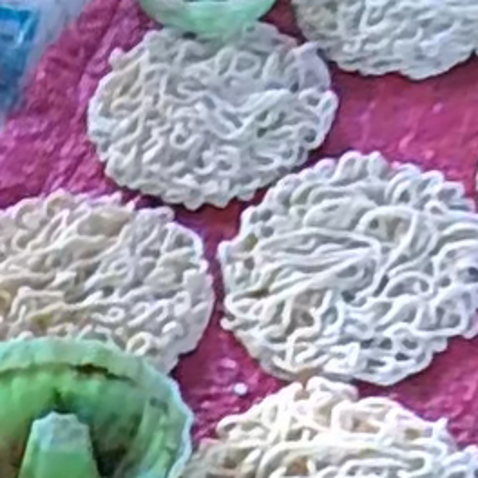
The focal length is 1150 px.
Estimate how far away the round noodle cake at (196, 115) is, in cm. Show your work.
Edge pixels: (86, 116), (335, 115)
True size ≈ 7.9 cm
Apparent size = sqrt((335 - 86)^2 + (116 - 115)^2) = 249 px
Depth = focal length * true size / apparent size = 1150 * 7.9 / 249 = 36.5 cm
